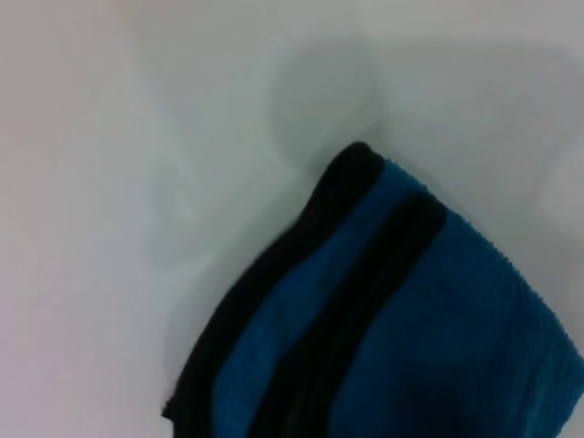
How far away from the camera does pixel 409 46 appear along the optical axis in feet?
0.563

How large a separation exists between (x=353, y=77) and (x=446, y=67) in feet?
0.105

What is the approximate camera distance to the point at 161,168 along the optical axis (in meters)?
0.156

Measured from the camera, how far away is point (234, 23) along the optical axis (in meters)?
0.155

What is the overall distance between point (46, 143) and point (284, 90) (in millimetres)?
67

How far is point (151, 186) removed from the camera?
157mm

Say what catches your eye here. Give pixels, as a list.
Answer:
- blue rag (401, 318)

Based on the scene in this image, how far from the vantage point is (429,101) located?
177 millimetres

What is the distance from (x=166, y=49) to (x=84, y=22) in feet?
0.069

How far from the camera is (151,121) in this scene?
5.99 inches

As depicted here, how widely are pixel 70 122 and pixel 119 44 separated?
24 millimetres

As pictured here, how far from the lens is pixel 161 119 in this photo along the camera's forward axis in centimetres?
15.3

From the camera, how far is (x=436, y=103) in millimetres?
177

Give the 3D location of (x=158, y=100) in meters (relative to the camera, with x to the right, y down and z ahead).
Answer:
(-0.038, -0.033, 0.152)

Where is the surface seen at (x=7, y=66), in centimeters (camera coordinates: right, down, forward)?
(-7.3, -3.9, 14.1)
